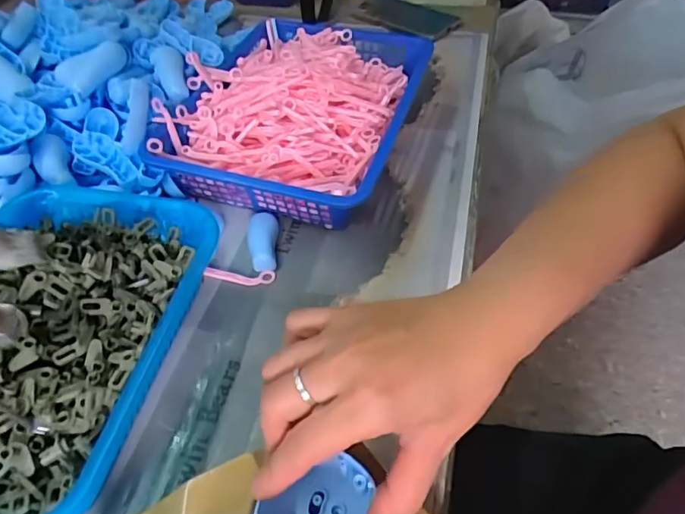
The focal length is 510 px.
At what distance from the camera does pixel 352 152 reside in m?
0.483

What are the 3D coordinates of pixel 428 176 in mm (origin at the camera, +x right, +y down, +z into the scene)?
(86, -81, 516)

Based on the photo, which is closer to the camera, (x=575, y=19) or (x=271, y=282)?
(x=271, y=282)

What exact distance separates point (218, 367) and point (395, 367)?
0.602 ft

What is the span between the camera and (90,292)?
0.341m

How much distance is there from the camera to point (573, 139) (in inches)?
31.60

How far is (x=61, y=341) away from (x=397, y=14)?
679mm

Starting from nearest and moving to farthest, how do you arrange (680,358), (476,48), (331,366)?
(331,366), (476,48), (680,358)

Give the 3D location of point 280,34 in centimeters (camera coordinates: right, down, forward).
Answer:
(-7.6, -27.2, 61.9)

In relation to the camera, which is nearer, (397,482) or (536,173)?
(397,482)

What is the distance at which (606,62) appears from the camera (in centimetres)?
96.7

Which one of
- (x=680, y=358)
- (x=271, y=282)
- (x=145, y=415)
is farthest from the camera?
(x=680, y=358)

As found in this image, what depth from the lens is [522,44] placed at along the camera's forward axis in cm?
128.0

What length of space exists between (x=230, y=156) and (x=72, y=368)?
230 mm

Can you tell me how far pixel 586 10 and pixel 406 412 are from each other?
145.6cm

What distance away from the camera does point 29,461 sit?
285mm

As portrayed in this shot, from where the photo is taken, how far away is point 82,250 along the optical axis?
36.8 centimetres

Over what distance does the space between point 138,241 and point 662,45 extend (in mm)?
999

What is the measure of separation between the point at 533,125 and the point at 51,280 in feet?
2.334

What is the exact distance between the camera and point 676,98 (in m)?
0.746

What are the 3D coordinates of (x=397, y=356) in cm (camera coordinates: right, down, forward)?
(2.5, 4.6, 23.7)

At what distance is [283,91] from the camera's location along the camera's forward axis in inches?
19.61

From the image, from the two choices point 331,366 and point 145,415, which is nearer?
point 331,366
